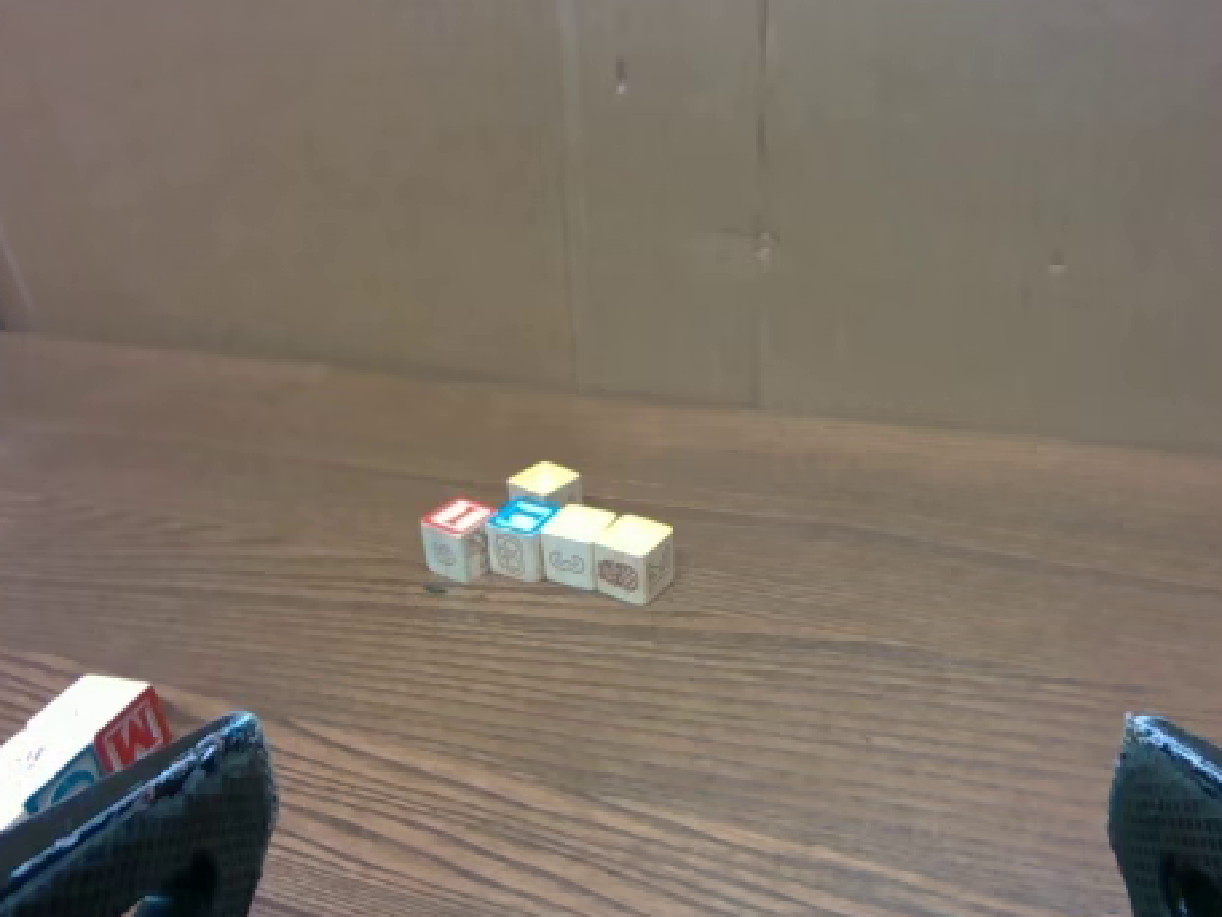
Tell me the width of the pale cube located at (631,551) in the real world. I'd estimate 0.037m.
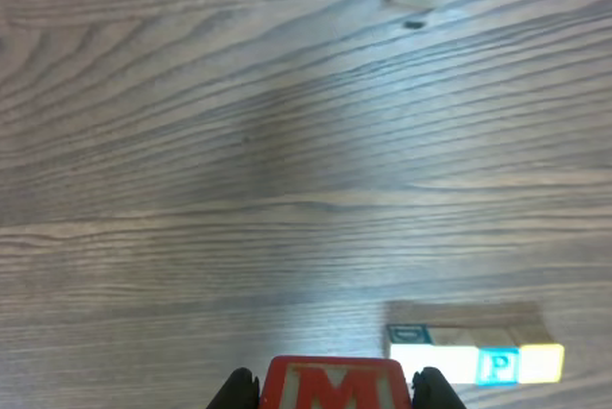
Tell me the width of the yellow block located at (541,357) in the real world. I'd estimate 0.031m.
